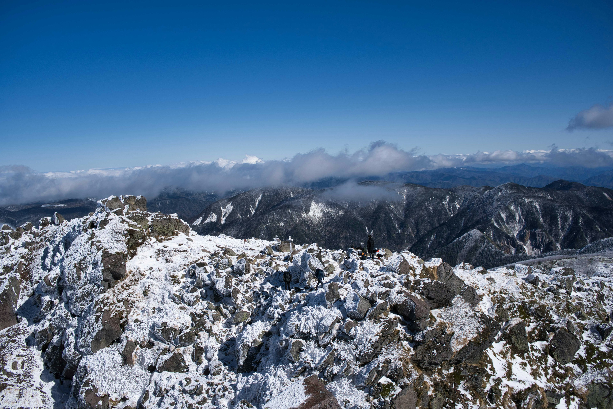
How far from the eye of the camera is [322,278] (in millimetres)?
23156

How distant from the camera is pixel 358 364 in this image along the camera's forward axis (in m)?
17.8

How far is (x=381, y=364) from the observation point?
1742cm

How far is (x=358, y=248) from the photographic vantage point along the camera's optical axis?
96.4ft

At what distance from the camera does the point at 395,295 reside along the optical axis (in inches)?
819

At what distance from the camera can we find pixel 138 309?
78.4ft

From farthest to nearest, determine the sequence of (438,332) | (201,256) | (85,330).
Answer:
(201,256), (85,330), (438,332)

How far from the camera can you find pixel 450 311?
21094 millimetres

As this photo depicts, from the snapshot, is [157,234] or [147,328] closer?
[147,328]

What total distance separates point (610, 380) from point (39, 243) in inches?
2609

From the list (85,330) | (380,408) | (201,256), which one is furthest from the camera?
(201,256)

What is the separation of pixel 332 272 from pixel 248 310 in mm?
8994

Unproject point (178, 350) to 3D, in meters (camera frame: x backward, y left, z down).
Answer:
(-21.22, 10.78, 12.27)

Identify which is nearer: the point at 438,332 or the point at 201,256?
the point at 438,332

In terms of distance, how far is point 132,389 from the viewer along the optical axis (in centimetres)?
1986

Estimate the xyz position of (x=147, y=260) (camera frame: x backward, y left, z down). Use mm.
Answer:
(-28859, 18213, 6364)

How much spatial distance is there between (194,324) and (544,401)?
29.0m

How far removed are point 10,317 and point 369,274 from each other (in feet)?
129

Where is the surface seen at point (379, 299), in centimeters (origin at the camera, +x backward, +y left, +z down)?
(-2069, -599, 777)

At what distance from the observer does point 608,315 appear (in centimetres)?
2516

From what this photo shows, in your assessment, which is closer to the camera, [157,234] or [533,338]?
[533,338]

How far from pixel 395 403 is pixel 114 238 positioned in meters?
31.4

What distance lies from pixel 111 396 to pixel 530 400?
32.1m
